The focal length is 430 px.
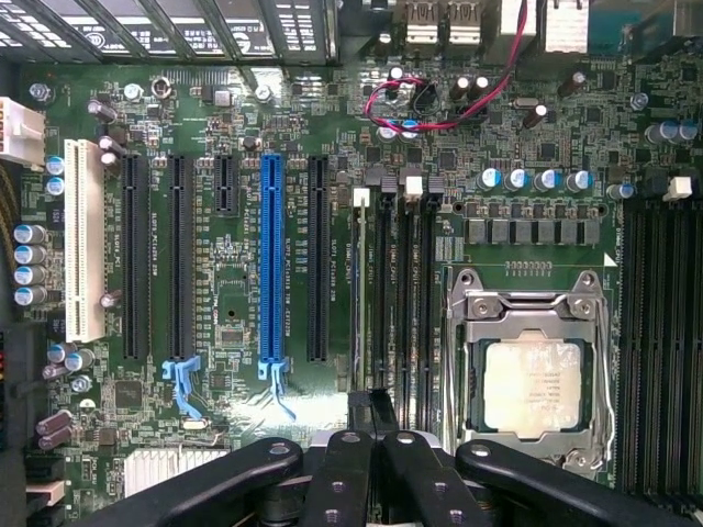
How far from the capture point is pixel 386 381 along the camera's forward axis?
196 mm

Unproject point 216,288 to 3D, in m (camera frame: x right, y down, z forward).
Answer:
(-0.061, 0.009, 0.196)

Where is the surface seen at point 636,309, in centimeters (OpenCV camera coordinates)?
(13.2, 1.9, 19.7)

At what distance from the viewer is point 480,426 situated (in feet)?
0.635

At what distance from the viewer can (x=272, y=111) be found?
19.4 cm

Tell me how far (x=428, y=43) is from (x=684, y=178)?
0.399 ft

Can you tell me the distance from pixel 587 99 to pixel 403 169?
0.298 feet

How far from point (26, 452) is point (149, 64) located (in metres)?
0.184

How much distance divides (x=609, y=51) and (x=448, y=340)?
15.0 centimetres

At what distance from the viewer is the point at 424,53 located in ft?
0.617

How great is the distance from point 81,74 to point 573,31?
0.209 meters

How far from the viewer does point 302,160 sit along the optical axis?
0.194 m

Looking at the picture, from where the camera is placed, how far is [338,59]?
0.192 meters

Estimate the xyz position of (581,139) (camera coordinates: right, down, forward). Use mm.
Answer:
(106, -59, 196)

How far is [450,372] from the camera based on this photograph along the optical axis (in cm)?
19.6

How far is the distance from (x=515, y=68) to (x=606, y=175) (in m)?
0.064

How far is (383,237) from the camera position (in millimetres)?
194

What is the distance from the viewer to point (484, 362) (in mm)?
193
